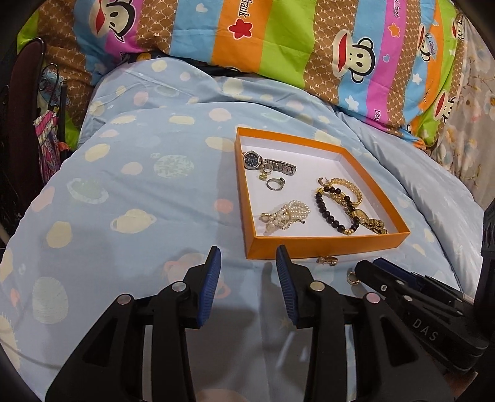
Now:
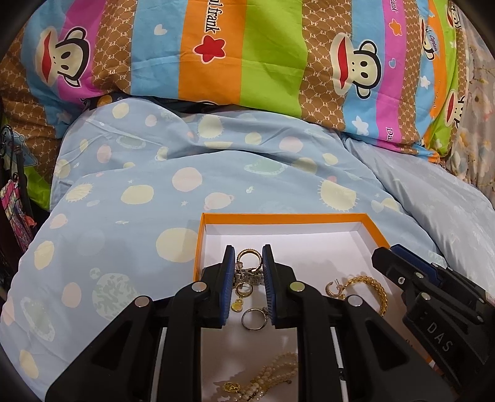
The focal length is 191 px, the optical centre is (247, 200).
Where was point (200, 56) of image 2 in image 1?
[232, 33]
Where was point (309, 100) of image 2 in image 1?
[311, 77]
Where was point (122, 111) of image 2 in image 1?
[160, 67]
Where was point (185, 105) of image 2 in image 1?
[211, 69]
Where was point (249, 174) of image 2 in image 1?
[264, 118]
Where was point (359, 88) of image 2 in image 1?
[353, 74]
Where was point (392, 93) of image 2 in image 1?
[383, 82]
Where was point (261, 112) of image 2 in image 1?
[273, 81]
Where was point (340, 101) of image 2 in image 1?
[337, 82]
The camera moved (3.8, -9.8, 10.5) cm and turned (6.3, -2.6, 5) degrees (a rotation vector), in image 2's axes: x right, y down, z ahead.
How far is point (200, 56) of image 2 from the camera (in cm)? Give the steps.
Same point in image 1: (232, 33)
Lens distortion: too large to triangulate
Estimated depth ≈ 30.3 cm
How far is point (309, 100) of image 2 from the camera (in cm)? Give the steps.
Same point in image 1: (311, 77)
Lens distortion: too large to triangulate
Estimated depth ≈ 41.1 cm
